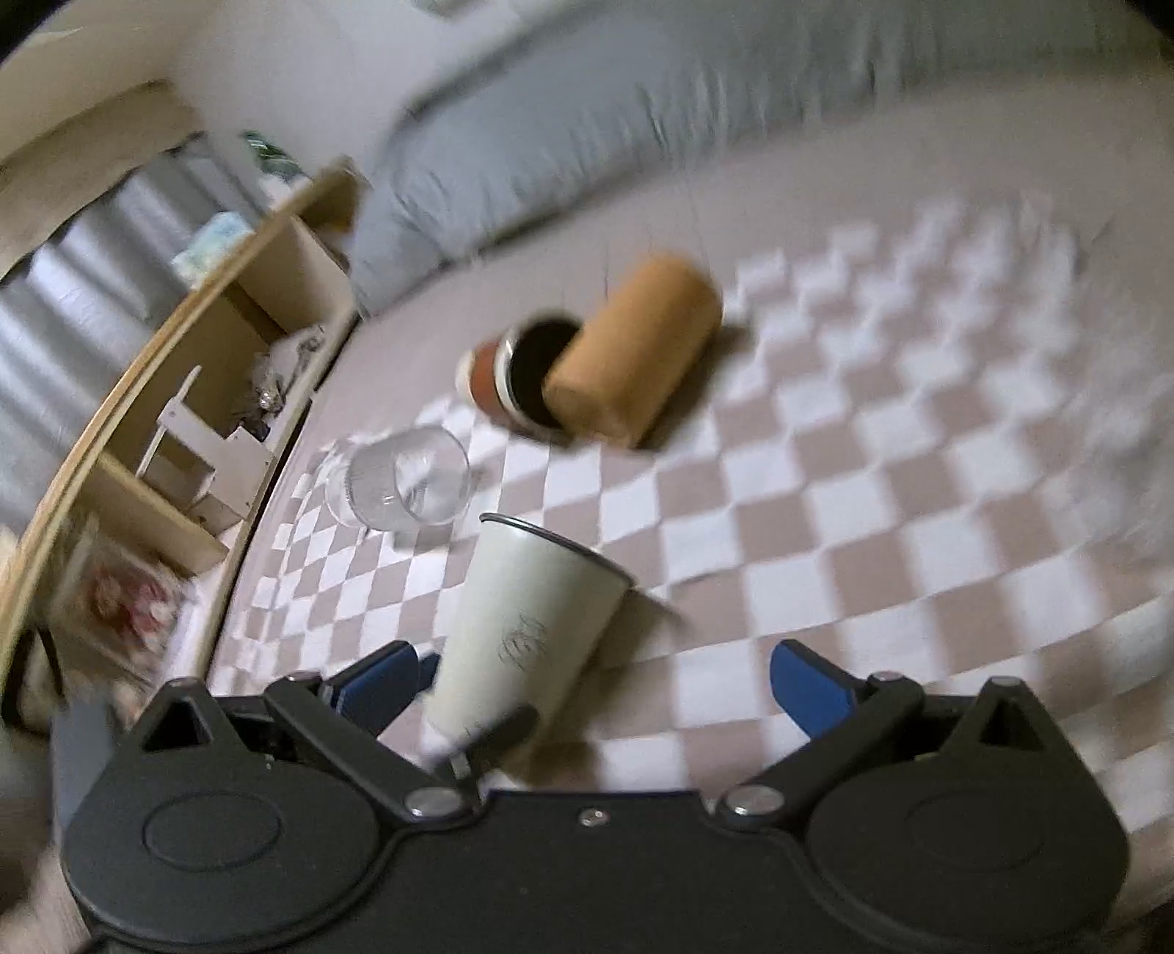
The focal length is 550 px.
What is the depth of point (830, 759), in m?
0.064
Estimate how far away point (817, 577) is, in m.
0.236
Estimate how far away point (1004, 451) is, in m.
0.215
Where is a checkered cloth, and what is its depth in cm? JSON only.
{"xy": [853, 485], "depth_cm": 25.1}
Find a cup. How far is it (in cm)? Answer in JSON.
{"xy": [540, 597], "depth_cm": 22.3}
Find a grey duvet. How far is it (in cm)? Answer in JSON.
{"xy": [625, 87], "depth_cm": 71.6}
